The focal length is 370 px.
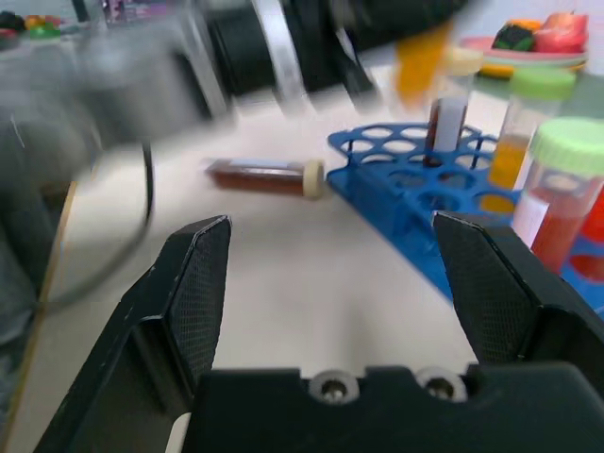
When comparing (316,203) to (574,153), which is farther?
(316,203)

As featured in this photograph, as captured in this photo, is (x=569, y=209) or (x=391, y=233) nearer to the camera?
(x=569, y=209)

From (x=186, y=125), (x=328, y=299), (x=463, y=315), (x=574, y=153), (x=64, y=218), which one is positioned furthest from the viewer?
(x=64, y=218)

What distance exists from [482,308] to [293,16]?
14.9 cm

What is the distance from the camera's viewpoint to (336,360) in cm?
19.7

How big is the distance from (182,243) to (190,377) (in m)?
0.026

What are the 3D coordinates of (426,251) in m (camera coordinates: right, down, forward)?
(0.087, 0.018, 0.255)

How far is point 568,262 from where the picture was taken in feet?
0.647

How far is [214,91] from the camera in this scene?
0.597 ft

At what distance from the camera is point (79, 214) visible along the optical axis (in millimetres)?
327

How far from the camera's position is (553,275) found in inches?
2.60

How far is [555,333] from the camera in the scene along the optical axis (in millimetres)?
62

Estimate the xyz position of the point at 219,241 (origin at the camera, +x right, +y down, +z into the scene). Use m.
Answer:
(-0.020, 0.004, 0.094)

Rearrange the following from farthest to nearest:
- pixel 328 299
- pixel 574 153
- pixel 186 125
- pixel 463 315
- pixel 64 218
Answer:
pixel 64 218 → pixel 328 299 → pixel 186 125 → pixel 574 153 → pixel 463 315

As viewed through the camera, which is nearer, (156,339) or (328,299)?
(156,339)

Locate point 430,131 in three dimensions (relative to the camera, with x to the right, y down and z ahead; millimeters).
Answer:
(110, -77, 309)

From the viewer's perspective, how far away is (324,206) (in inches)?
12.68

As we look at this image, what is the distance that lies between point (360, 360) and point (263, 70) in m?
0.154

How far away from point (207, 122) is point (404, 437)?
0.575 ft

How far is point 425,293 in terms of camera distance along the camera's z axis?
235 millimetres

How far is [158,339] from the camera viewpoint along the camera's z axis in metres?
0.062

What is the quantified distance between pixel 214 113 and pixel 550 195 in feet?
0.520

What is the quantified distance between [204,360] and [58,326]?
0.657ft
